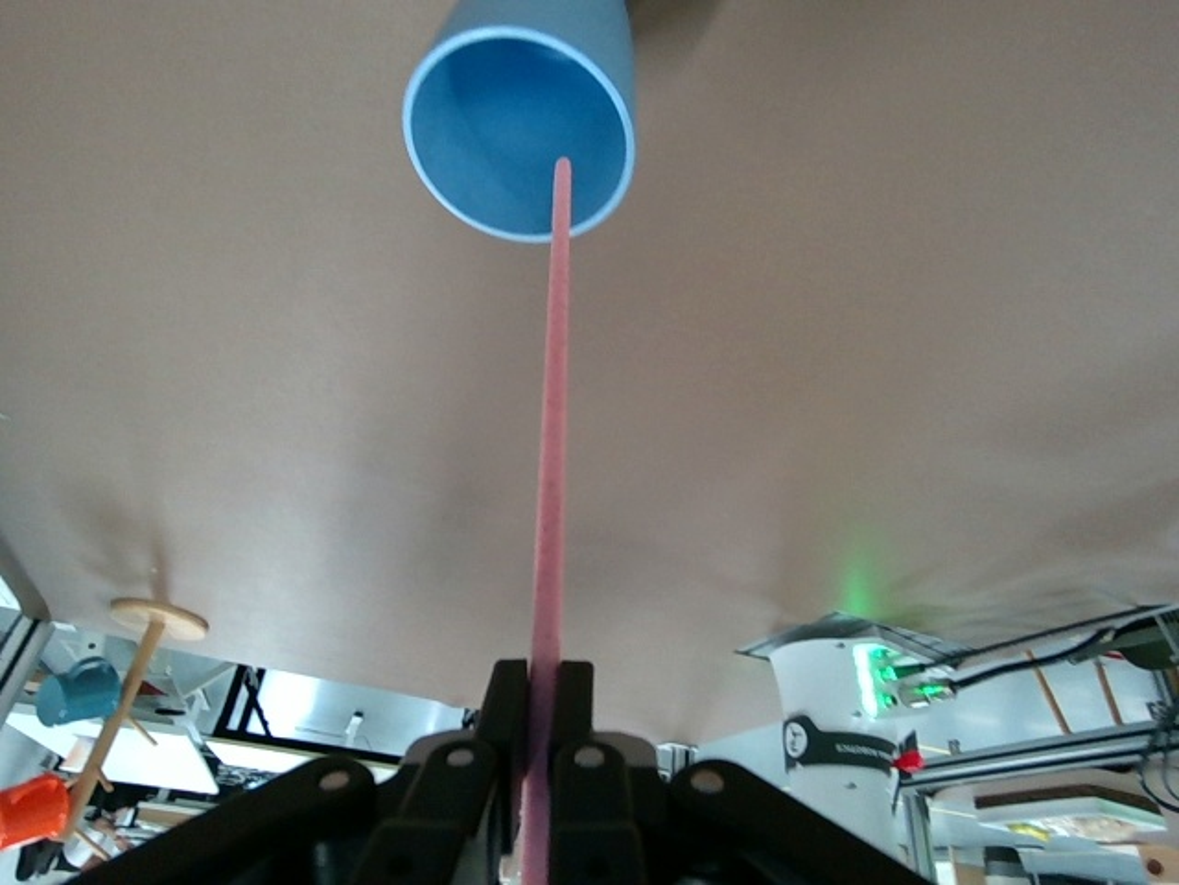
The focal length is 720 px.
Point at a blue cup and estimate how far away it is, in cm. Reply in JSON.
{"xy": [83, 692], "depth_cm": 93.7}
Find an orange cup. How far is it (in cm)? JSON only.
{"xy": [34, 806], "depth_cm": 88.2}
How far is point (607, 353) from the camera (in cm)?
47.9
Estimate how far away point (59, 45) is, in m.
0.335
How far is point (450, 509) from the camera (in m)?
0.690
